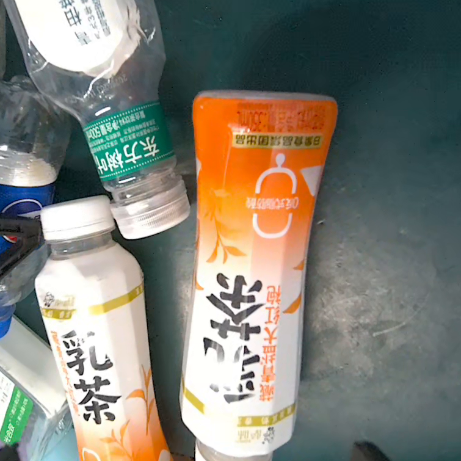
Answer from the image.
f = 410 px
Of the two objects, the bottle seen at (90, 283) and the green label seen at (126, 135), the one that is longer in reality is the bottle.
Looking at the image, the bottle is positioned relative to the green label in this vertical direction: down.
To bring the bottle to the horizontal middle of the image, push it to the right.
